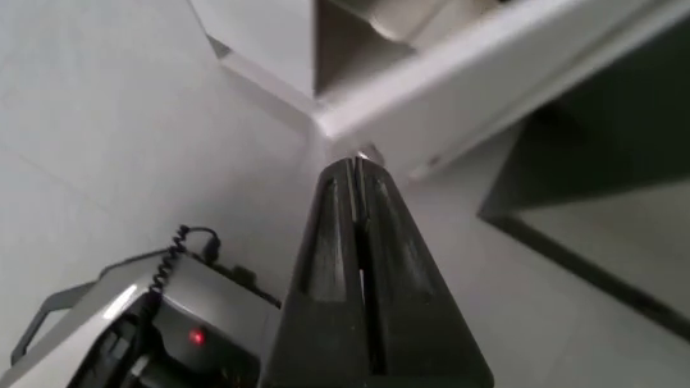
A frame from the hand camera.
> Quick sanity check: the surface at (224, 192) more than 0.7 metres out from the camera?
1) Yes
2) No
1
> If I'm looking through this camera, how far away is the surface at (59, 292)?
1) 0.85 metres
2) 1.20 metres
1
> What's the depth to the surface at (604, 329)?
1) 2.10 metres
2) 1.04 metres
2
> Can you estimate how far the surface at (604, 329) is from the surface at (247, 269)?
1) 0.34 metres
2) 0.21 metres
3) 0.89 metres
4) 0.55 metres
3
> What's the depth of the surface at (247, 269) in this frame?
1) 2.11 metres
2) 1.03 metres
2
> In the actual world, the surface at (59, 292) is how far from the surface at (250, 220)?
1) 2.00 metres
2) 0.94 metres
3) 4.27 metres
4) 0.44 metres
4
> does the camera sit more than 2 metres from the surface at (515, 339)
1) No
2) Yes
1
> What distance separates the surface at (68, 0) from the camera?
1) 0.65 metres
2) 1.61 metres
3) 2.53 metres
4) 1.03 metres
4
